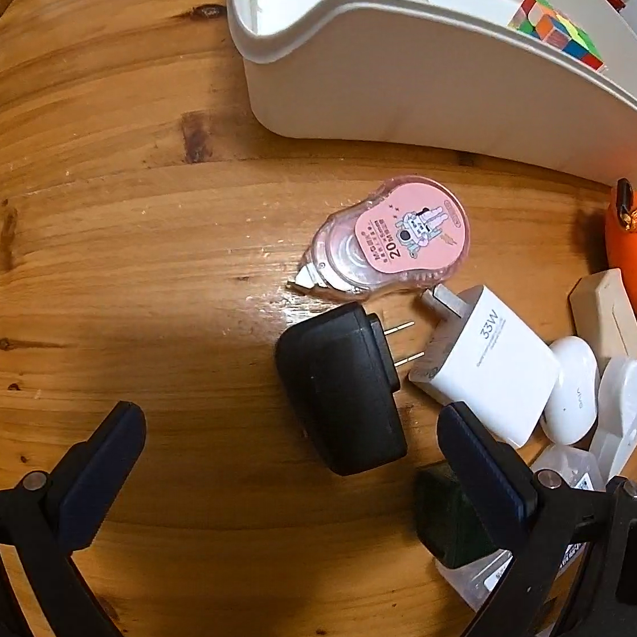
The straight-line distance between the white bin seen at x=430, y=89 and the black charger seen at x=339, y=386 is 10.8 centimeters.
The actual distance between the white charger seen at x=487, y=363 and the pink tape dispenser seen at x=393, y=243 is close to 5.6 centimeters.
As far as I can tell, the white charger seen at x=487, y=363 is 10.9 centimeters from the camera.
From the viewpoint of this photo, the wooden table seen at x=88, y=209 is 13.4 centimeters away.
The scene depth at the black charger seen at x=339, y=386 is 10.7 centimeters.
